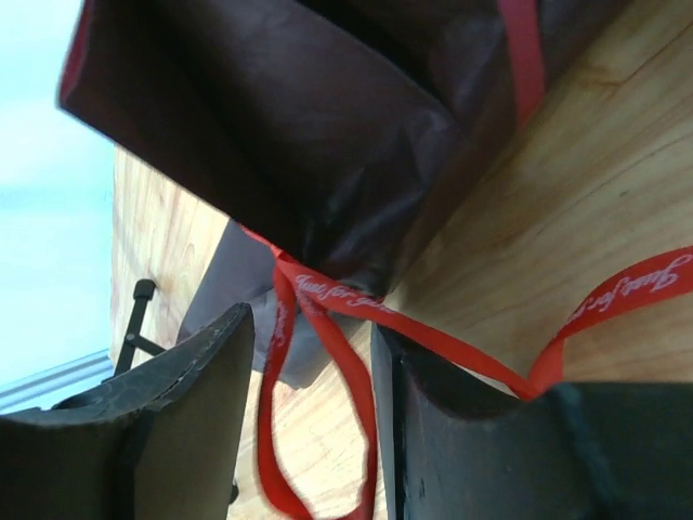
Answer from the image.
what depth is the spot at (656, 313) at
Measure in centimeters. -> around 9.4cm
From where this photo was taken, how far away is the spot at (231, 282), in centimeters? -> around 15.9cm
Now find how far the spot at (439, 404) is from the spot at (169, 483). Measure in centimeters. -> around 4.3cm
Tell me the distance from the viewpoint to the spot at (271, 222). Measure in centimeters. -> around 11.7cm
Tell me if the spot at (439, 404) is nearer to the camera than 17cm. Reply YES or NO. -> YES
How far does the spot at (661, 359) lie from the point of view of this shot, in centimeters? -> around 9.5cm
